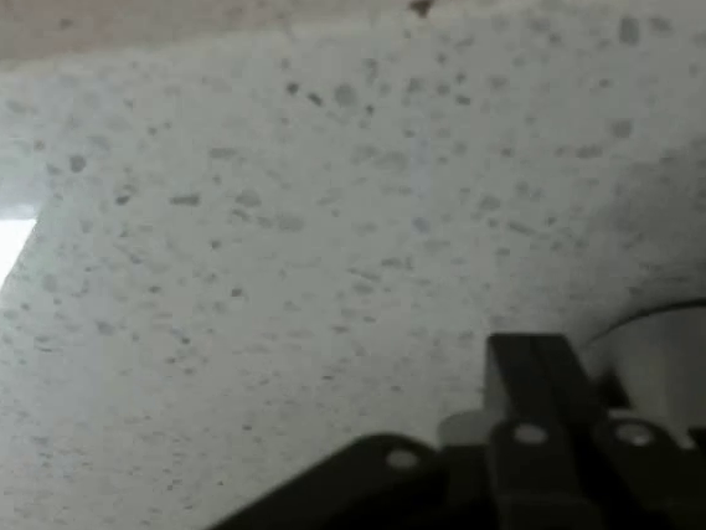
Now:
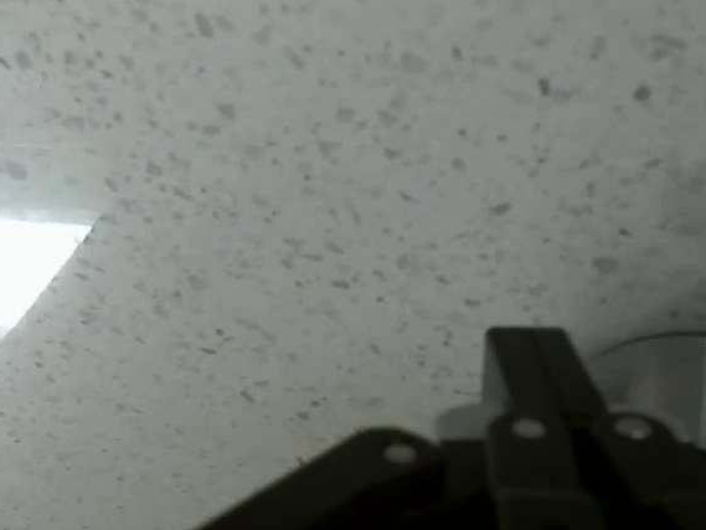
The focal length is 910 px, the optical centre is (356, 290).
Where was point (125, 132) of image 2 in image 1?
[462, 163]
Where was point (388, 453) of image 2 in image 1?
on the gripper
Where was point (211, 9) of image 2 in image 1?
[646, 6]
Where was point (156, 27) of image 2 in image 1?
[557, 36]
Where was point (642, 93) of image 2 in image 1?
out of view
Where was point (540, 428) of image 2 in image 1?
on the gripper
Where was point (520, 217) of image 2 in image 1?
out of view
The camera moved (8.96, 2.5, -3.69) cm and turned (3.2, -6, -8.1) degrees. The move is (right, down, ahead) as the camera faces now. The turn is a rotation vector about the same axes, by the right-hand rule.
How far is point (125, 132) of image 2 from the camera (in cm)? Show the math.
In image 1: (462, 163)
Lens distortion: small
With the camera's turn undone = (462, 163) rotated by (-3.2, 6, 8.1) degrees = (573, 236)
Parallax in x = 573 - 125 = 448 px
Pixels from centre = 573 - 356 = 217 px
Depth = (focal length × move right - pixels from centre × move ahead) / parallax = (910 × 8.96 - 217 × (-3.69)) / 448 = (8153.6 - (-800.73)) / 448 = 8954.33 / 448 = 20.0 cm
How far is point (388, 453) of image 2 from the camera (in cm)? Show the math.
In image 1: it moves with the camera, so can't triangulate
Estimated depth ≈ 11.9 cm
